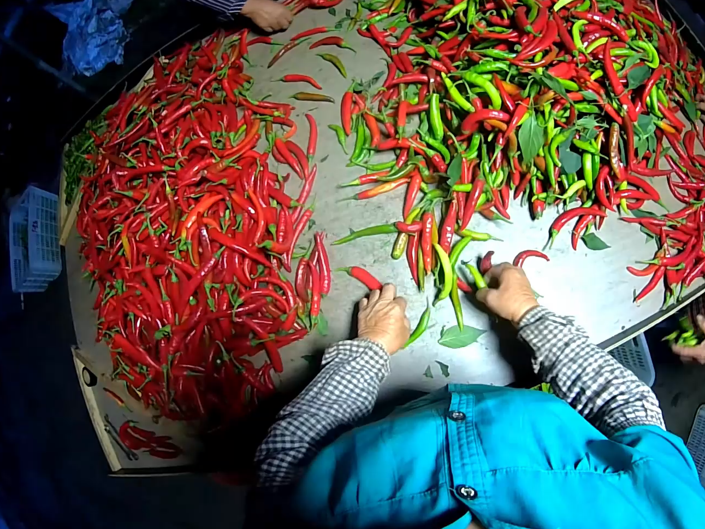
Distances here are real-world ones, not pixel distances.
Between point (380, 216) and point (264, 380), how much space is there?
0.39 m

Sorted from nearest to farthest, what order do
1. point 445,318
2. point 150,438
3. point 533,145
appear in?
point 533,145, point 445,318, point 150,438

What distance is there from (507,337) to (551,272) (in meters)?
0.15

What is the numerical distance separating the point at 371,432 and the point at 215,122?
2.328ft

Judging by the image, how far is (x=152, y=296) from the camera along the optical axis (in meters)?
0.57

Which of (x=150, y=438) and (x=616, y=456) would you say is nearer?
(x=616, y=456)

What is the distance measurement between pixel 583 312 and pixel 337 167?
1.807ft

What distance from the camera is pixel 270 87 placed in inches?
28.48

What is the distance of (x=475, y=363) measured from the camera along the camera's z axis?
0.56 metres

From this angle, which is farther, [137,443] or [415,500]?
[137,443]

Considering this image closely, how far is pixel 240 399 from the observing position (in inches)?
23.50

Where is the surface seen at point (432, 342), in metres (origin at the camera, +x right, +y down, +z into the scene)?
(0.142, 0.141, 0.579)

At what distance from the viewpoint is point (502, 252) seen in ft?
1.85

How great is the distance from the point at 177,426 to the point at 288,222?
557mm

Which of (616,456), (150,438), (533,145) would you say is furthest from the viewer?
(150,438)

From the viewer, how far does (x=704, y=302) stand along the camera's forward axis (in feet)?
1.62

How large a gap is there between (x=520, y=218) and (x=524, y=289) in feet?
0.59

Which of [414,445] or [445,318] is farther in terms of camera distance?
[445,318]

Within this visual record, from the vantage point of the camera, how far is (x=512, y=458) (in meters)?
0.19

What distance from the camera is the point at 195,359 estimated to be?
0.58 m

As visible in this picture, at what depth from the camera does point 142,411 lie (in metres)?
0.68

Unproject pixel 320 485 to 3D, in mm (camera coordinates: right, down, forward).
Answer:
(-35, 185, 241)

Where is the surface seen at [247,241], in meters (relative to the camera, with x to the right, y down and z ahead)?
(-0.198, -0.043, 0.612)
